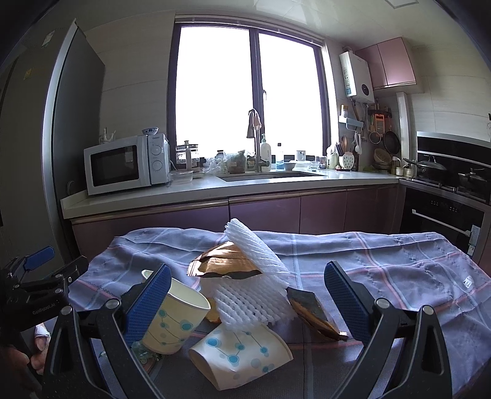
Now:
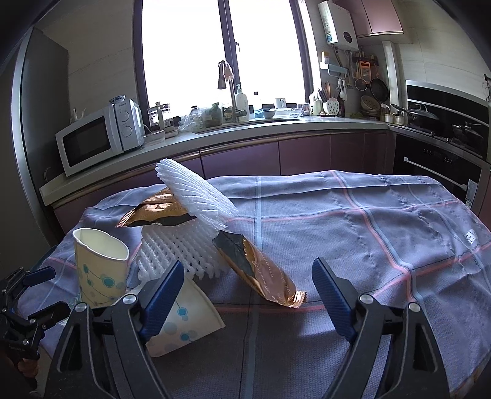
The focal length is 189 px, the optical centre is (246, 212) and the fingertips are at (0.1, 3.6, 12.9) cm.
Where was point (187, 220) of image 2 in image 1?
[252, 275]
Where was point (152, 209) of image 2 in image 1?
[220, 262]
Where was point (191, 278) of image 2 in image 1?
[265, 324]
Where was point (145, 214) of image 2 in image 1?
[215, 267]
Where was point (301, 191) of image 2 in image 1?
[331, 251]
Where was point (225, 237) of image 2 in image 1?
[299, 293]
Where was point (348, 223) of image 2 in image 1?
[370, 279]
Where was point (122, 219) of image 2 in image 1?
[190, 267]
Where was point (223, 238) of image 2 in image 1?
[298, 294]
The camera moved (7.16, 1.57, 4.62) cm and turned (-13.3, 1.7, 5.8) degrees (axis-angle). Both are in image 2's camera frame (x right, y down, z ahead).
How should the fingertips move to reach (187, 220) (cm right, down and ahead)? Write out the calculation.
Same point in image 1: (252, 275)
Lens distortion: small
Corrected for the turn = (252, 275) rotated by (13.3, -1.7, -5.8) degrees = (250, 228)
Parallax in x = 250 - 187 = 63 px
Pixels from centre = 250 - 246 = 4 px
Depth = (focal length × move right - pixels from centre × move ahead) / parallax = (189 × 7.16 - 4 × 4.62) / 63 = (1353.24 - 18.48) / 63 = 1334.76 / 63 = 21.2 cm
Right of the camera ≈ -6.8 cm
Down from the camera ≈ 0.9 cm
Offset = (right, down, depth) - fingertips = (-6.8, 0.9, 21.2) - (0.1, 3.6, 12.9) = (-6.9, -2.7, 8.3) cm
Between the fingers? no
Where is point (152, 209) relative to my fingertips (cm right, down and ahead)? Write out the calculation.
Same point in image 1: (220, 262)
Lens distortion: too large to triangulate
Estimated depth ≈ 19.6 cm
Right of the camera ≈ -10.7 cm
Down from the camera ≈ -0.4 cm
Offset = (right, down, depth) - fingertips = (-10.7, -0.4, 19.6) - (0.1, 3.6, 12.9) = (-10.8, -4.0, 6.7) cm
Between the fingers? no
